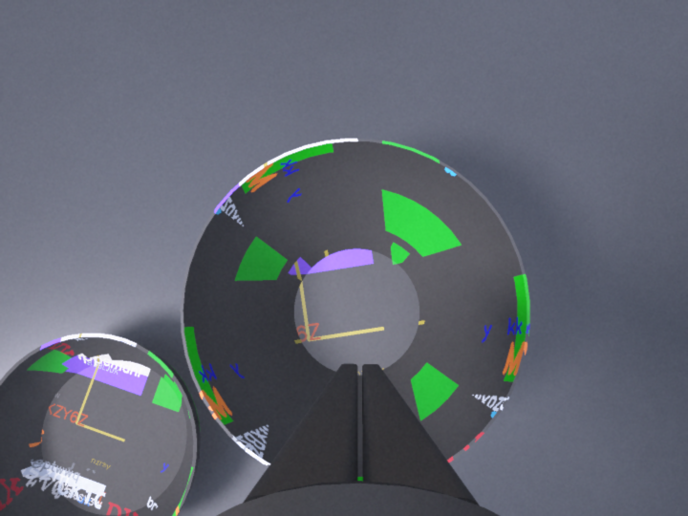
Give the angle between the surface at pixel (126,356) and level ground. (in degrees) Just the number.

47

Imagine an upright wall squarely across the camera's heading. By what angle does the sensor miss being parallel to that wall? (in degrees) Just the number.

82

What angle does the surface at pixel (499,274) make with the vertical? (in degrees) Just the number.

23

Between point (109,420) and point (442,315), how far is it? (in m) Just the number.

0.167

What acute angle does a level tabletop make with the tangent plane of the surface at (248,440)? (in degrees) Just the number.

75

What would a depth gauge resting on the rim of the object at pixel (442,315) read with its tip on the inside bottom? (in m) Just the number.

0.059

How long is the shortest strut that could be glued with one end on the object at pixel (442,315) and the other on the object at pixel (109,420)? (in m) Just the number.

0.028

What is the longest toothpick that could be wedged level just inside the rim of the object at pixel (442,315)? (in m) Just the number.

0.127

